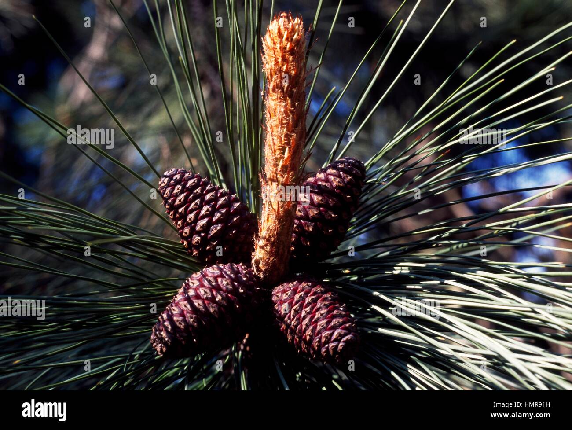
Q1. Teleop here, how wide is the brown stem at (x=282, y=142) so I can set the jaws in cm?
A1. 2.2 cm

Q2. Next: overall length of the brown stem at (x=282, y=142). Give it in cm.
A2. 16.0 cm

